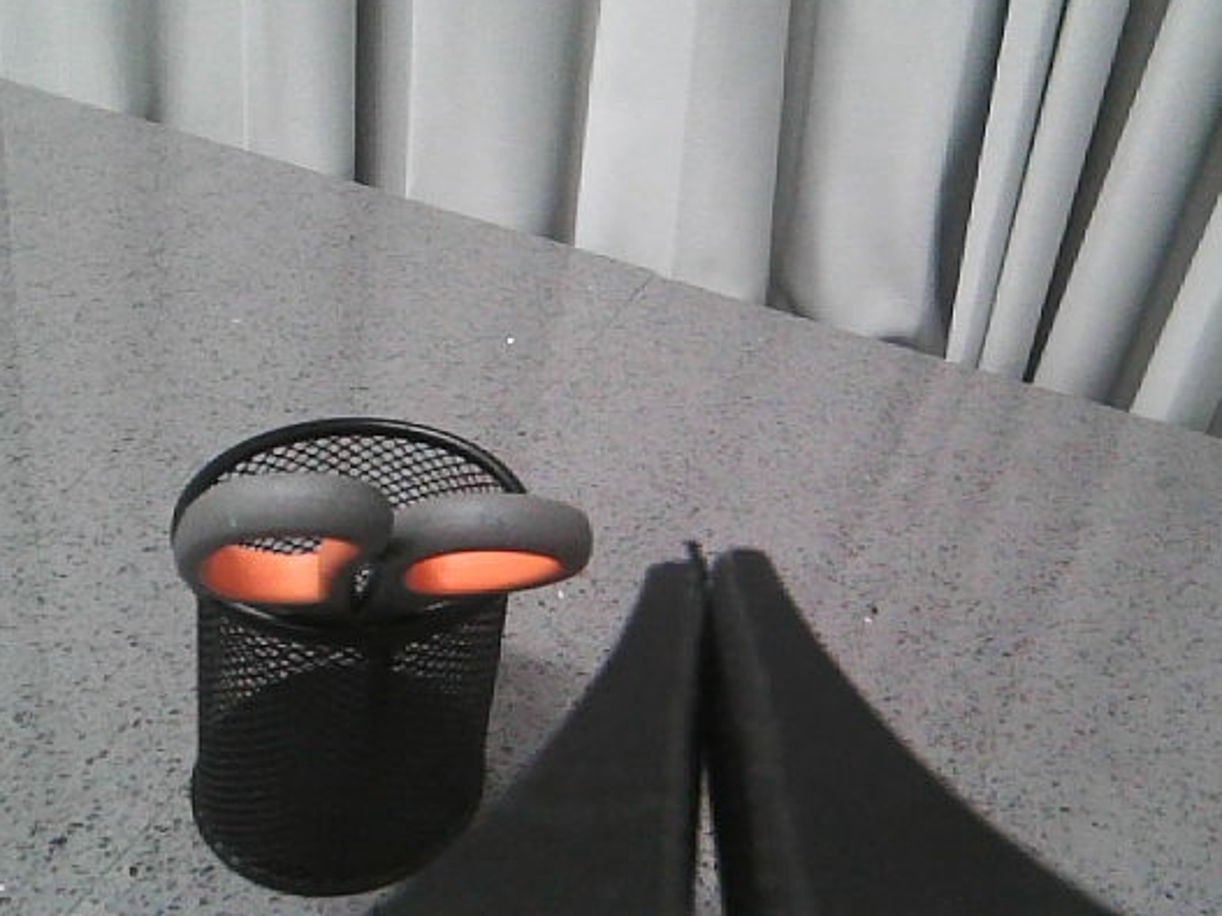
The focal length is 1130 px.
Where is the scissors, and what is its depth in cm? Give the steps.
Location: (242, 550)
Edges: (172, 531), (581, 569)
Apparent span = √((581 - 172)² + (569 - 531)²) = 411 px
True span ≈ 8.9 cm
Distance = focal length × true span / apparent span = 1130 × 8.9 / 411 = 24.5 cm
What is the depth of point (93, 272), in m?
0.577
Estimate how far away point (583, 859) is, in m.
0.065
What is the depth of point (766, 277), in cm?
72.9
